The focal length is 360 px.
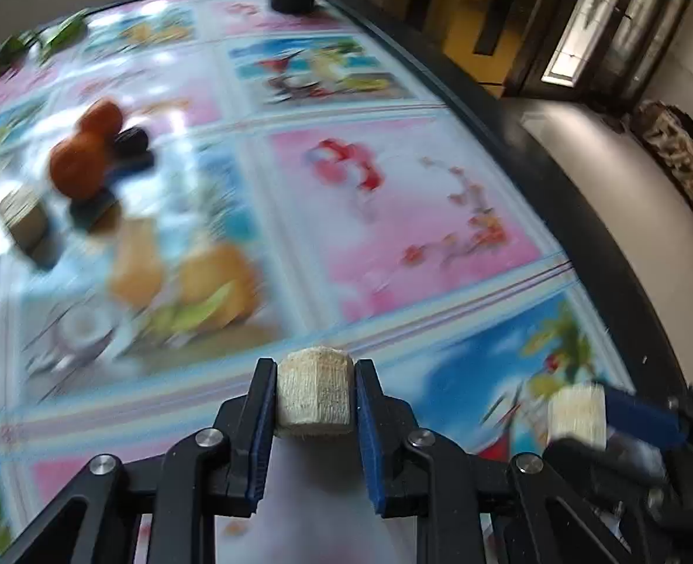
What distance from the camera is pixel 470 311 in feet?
0.520

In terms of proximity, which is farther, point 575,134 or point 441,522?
point 575,134

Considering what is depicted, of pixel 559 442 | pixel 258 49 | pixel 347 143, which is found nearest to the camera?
pixel 559 442

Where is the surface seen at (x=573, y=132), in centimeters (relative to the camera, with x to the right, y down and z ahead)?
(153.8, -97.6, 191.2)

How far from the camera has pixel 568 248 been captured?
191 mm

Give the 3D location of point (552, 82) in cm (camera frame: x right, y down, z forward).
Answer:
(147.8, -136.4, 194.2)

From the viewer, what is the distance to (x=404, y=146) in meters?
0.212

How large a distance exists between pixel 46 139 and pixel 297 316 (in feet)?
0.725

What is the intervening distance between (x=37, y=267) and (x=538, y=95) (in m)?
2.705

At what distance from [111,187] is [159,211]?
39 mm

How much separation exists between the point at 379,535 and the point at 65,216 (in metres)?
0.208

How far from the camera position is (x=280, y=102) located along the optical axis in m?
0.217

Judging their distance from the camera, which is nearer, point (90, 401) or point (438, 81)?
point (90, 401)

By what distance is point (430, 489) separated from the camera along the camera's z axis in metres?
0.062

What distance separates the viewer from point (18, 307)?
11.8cm

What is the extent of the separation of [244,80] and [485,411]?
10.12 inches

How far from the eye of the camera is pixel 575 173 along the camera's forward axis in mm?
1644

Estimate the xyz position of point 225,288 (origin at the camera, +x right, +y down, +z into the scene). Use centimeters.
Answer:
(-5.0, 0.3, 14.4)

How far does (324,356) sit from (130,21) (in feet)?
1.448

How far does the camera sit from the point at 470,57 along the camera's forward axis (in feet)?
3.519

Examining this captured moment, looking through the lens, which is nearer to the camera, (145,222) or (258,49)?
(145,222)

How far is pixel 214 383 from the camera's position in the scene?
12.4 centimetres

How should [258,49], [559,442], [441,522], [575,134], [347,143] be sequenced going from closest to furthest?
[441,522]
[559,442]
[347,143]
[258,49]
[575,134]
